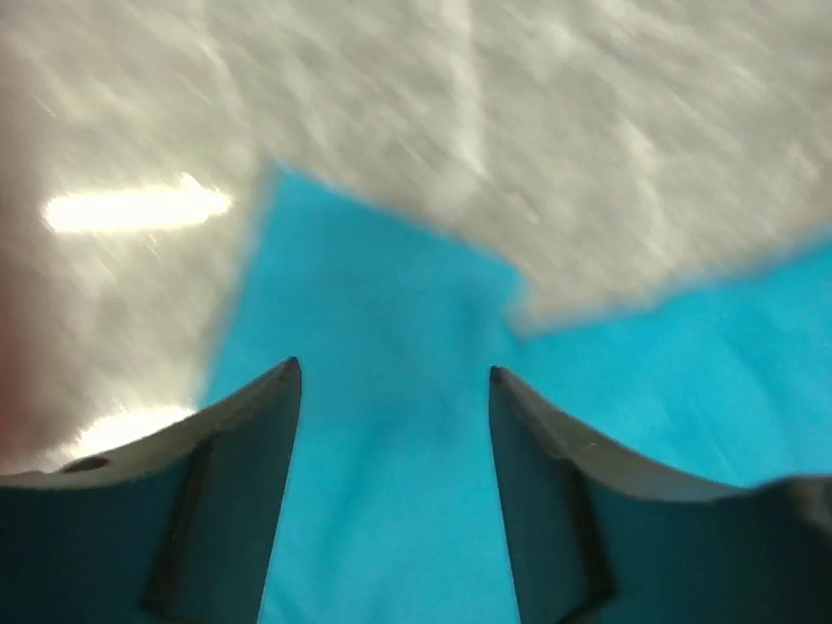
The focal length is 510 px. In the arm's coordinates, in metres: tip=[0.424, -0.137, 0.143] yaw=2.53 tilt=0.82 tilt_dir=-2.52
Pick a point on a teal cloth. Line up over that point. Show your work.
Teal cloth: pixel (709, 382)
Spot straight below the gripper: (324, 322)
Gap right in the image ~ 0.272 m
Gap up in the image ~ -0.054 m
Image right, in the arm's axes = (cos(yaw), sin(yaw)) = (cos(2.53), sin(2.53)) = (-0.819, 0.574)
Image up, in the arm's axes = (-sin(yaw), cos(yaw)) = (-0.574, -0.819)
Move = gap right * image right + gap up * image up = 0.272 * (-0.819, 0.574) + (-0.054) * (-0.574, -0.819) = (-0.192, 0.200) m
Goal = tip + move = (0.424, -0.137) + (-0.192, 0.200) = (0.232, 0.063) m
Length of the move = sqrt((-0.192)**2 + 0.200**2) = 0.277 m
Lined up already (within 0.02 m)? 0.277 >= 0.02, so no
